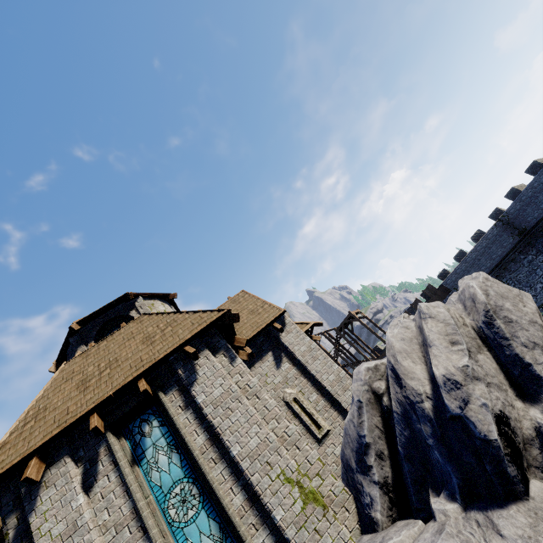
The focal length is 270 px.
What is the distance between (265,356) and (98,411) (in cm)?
578

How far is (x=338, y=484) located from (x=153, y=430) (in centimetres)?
462

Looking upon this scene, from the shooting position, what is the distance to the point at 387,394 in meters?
6.41

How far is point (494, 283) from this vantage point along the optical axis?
6.39m

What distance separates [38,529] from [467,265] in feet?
113

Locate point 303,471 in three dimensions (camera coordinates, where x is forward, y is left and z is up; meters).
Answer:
(6.23, -0.73, -4.59)

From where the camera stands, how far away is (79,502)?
5.78 metres

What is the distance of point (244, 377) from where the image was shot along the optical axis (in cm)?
751

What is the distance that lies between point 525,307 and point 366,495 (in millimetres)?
5313

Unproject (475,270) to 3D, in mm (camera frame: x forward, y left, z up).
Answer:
(28016, -21055, 131)

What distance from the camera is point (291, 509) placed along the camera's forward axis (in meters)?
5.69

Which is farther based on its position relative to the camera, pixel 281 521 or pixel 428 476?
pixel 281 521

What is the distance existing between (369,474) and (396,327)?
328 cm

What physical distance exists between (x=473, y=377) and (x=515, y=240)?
29.9m

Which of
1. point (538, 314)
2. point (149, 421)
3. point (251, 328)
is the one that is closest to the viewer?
point (538, 314)

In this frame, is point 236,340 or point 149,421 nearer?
point 149,421

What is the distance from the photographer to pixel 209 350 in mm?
7969

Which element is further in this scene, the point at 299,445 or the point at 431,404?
the point at 299,445

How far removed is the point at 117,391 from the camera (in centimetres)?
685

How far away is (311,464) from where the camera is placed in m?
6.31

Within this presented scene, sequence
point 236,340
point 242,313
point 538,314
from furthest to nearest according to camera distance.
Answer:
point 242,313 > point 236,340 > point 538,314

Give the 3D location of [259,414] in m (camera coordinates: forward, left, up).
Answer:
(6.95, 0.31, -3.66)

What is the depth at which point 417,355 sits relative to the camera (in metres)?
6.07
